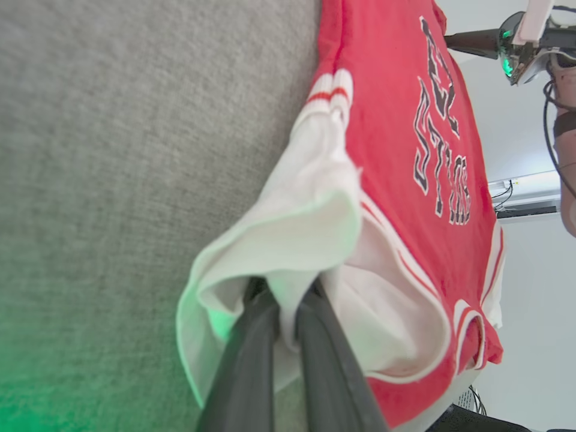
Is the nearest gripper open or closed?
The gripper is closed, or nearly so, on white fabric.

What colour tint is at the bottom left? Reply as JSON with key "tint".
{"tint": "green"}

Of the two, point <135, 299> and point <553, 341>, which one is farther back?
Point <553, 341> sits farther back.

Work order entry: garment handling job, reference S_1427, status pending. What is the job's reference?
S_1427

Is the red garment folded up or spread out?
Spread out

